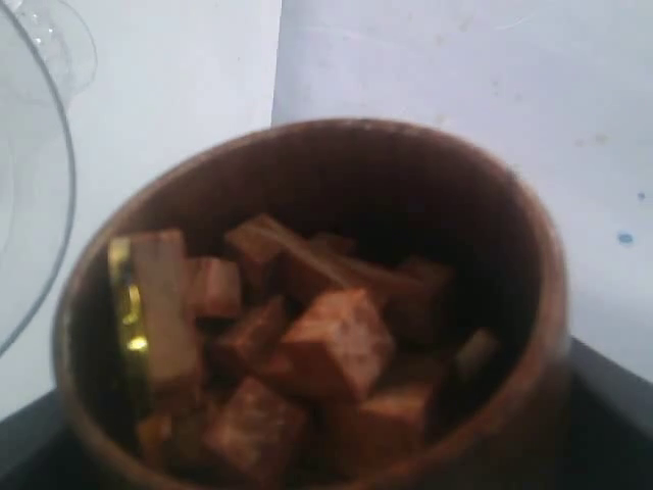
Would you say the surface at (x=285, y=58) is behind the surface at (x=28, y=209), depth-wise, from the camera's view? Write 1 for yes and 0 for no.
1
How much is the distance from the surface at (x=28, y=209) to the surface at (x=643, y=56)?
approximately 530 millimetres
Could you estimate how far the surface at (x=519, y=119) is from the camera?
approximately 523 millimetres
